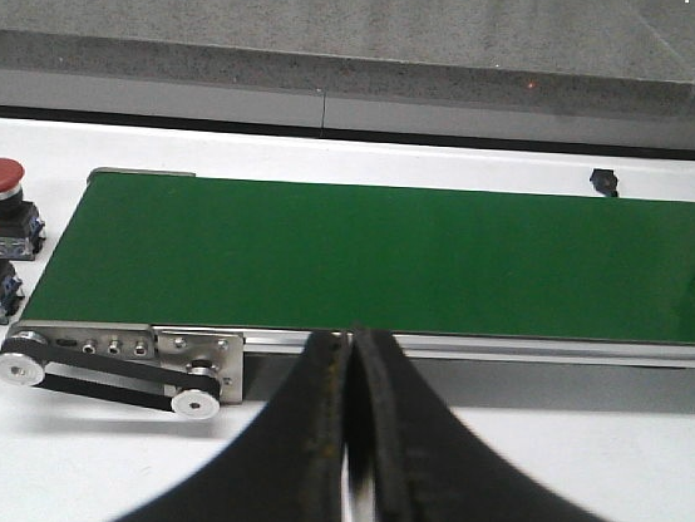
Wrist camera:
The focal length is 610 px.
viewer distance to the point at column 522, row 217	46 cm
the point at column 404, row 58 depth	59 cm
the point at column 296, row 410 camera range	9 cm
more remote of the point at column 456, row 170 and the point at column 63, row 265	the point at column 456, row 170
depth reading for the point at column 563, row 42	66 cm
camera range to the point at column 210, row 387	36 cm
distance from the point at column 404, row 58 to the point at column 63, row 265	37 cm
